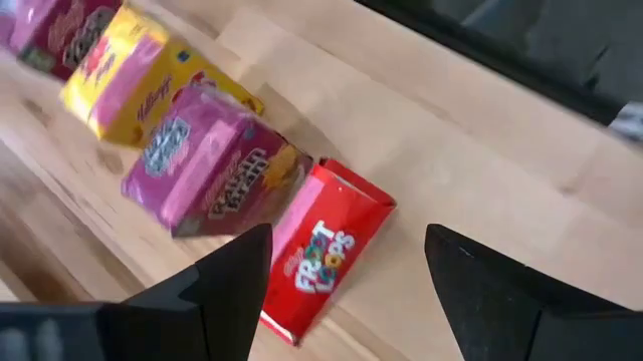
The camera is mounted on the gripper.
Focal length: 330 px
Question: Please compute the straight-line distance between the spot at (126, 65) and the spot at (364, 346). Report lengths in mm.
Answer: Estimated: 240 millimetres.

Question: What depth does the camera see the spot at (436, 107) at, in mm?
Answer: The depth is 256 millimetres.

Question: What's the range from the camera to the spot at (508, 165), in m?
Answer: It's 0.239 metres away.

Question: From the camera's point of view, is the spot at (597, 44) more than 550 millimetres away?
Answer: no

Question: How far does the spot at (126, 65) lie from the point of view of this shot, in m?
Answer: Depth: 0.169 metres.

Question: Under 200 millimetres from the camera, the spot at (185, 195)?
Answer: yes

